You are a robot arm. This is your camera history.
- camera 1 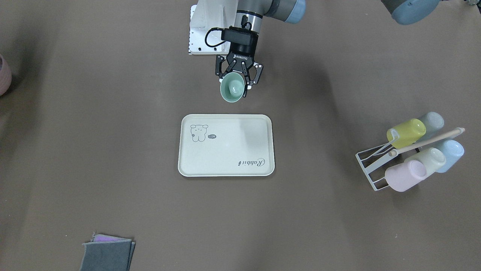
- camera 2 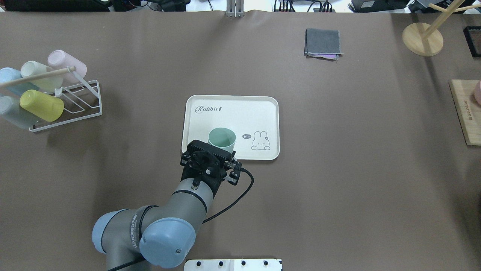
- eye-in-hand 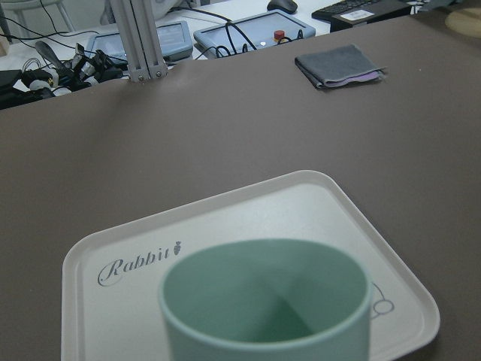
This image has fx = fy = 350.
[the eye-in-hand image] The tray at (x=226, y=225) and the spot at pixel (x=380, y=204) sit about 17.6 centimeters from each other.
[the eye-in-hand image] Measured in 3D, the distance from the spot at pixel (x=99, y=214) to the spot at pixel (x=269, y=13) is 91.4 centimeters.
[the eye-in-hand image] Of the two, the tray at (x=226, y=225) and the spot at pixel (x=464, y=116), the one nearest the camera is the tray at (x=226, y=225).
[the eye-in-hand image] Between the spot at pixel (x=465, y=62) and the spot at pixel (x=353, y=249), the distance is 49.3 centimeters.
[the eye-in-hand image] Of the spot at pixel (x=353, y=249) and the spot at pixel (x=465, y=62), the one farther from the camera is the spot at pixel (x=465, y=62).
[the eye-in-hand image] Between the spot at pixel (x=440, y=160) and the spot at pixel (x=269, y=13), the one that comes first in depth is the spot at pixel (x=440, y=160).
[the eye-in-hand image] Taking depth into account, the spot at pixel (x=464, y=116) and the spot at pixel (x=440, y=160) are 12.1 centimeters apart.
